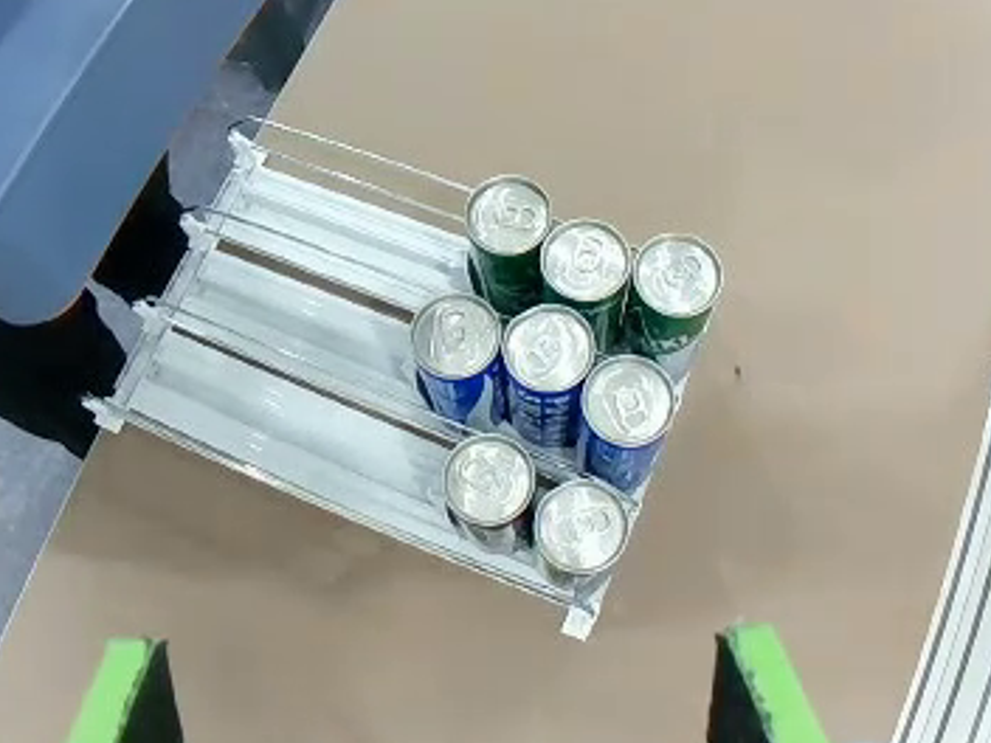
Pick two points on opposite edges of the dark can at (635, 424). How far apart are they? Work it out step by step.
Physical size ≈ 4.6 cm
Endpoints: (584, 407), (664, 434)
Size in the image = √((664 − 584)² + (434 − 407)²) = 84 px
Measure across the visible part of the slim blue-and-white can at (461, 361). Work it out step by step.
Physical size ≈ 4.5 cm
Endpoints: (416, 364), (497, 360)
Size in the image = √((497 − 416)² + (364 − 360)²) = 81 px
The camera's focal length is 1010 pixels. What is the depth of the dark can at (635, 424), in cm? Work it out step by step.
Depth = focal length × physical size ÷ size in the image = 1010 × 4.6 ÷ 84 = 55.3 cm
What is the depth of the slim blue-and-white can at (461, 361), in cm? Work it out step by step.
Depth = focal length × physical size ÷ size in the image = 1010 × 4.5 ÷ 81 = 56.1 cm
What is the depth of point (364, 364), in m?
0.71
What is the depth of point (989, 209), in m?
0.71
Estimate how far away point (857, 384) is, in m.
0.68
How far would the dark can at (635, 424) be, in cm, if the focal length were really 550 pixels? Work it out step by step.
Depth = focal length × physical size ÷ size in the image = 550 × 4.6 ÷ 84 = 30.1 cm
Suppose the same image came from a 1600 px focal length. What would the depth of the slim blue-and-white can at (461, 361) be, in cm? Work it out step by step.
Depth = focal length × physical size ÷ size in the image = 1600 × 4.5 ÷ 81 = 88.9 cm
